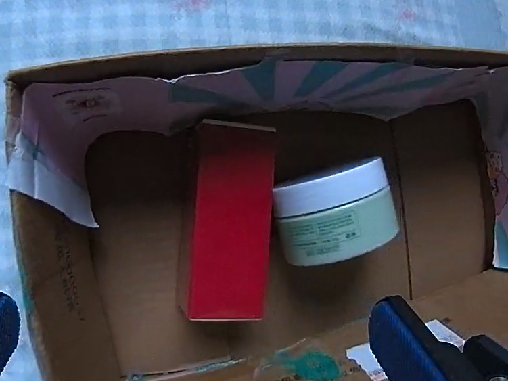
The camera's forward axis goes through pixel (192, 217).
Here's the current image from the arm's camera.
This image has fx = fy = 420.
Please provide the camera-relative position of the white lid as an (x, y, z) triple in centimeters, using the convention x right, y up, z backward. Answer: [6.6, -0.4, -19.3]
